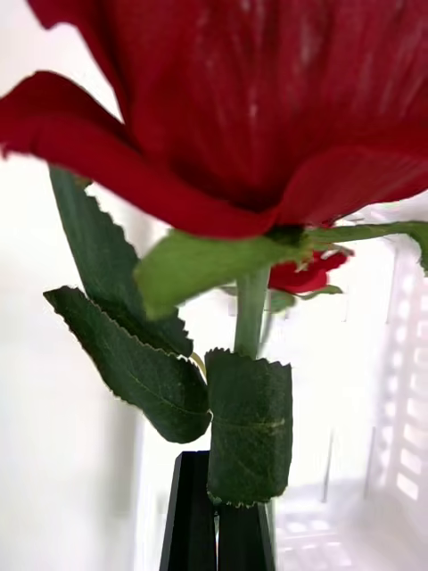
- depth of point column 32, row 216
- Roughly 26.8 cm.
- Does the camera see point column 369, row 500 from a shorter distance than point column 20, row 54? Return a boolean.
- false
- Depth check: is point column 316, row 346 in front of point column 28, row 257 from the camera's point of view? Return a boolean.
- false
